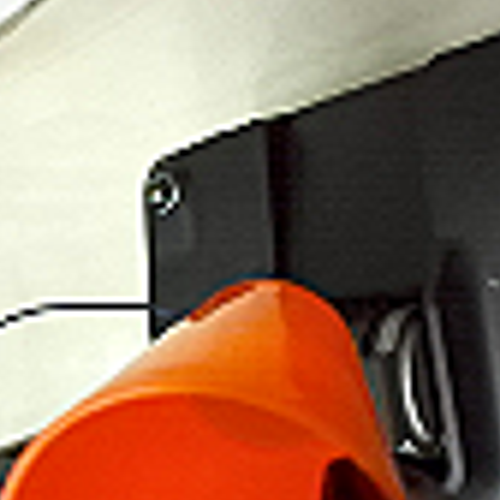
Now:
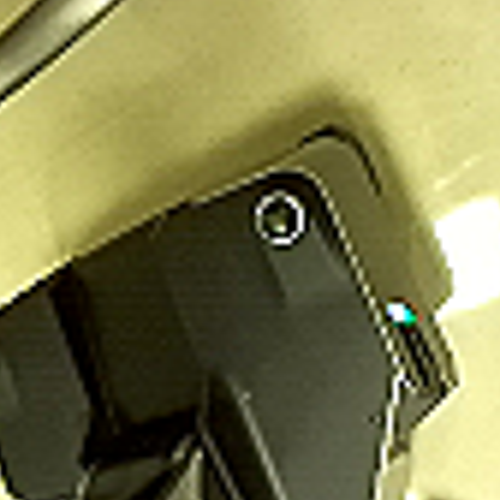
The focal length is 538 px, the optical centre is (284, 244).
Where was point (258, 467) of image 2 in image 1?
[484, 376]
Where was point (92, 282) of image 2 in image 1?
[309, 138]
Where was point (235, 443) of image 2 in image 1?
[463, 338]
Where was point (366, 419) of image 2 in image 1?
out of view
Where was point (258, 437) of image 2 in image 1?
[495, 340]
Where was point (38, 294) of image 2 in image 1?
[251, 133]
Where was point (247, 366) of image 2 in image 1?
out of view
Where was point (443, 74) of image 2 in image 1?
out of view
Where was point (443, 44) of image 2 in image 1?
out of view
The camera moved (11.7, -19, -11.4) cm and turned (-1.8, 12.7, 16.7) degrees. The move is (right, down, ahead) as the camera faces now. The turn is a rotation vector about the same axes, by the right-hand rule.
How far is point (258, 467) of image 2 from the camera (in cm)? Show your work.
Same point in image 1: (484, 376)
Lens distortion: small
Without the rotation = (484, 376) rotated by (1.8, -12.7, -16.7) degrees = (382, 309)
Shift in y = 309 - 467 = -158 px
Pixels from centre = 309 - 244 = 65 px
Depth = (focal length * move down - pixels from centre * move ahead) / shift = (538 * (-19) - 65 * (-11.4)) / (-158) = (-10222 - (-741)) / (-158) = -9481 / (-158) = 60.0 cm
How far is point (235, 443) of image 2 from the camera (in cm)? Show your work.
Same point in image 1: (463, 338)
Lens distortion: small
Without the rotation = (463, 338) rotated by (1.8, -12.7, -16.7) degrees = (355, 281)
Shift in y = 281 - 443 = -162 px
Pixels from centre = 281 - 244 = 37 px
Depth = (focal length * move down - pixels from centre * move ahead) / shift = (538 * (-19) - 37 * (-11.4)) / (-162) = (-10222 - (-421.8)) / (-162) = -9800.2 / (-162) = 60.5 cm
